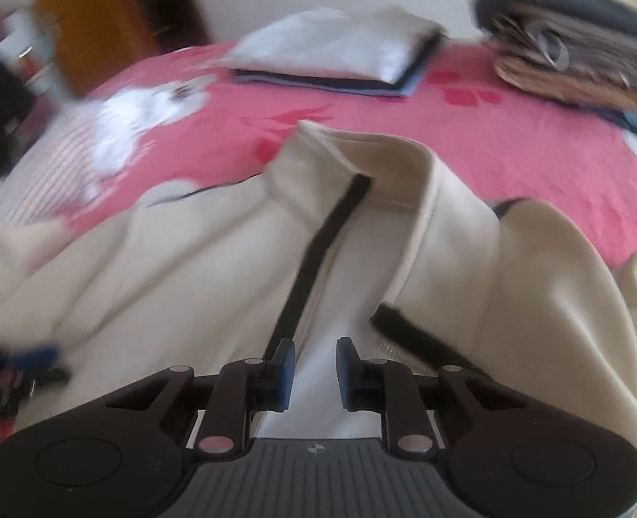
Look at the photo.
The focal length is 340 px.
<question>How far is the surface at 322,119 from where the picture was taken? I need it in mm. Format: JSON</question>
<answer>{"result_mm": 366}</answer>
<question>How far is the surface at 243,356 from where the picture was taken? I need it in mm. Format: JSON</question>
<answer>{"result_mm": 199}</answer>
<question>How far is the surface at 65,47 from where the picture was taken? I need it in mm. Format: JSON</question>
<answer>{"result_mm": 1247}</answer>
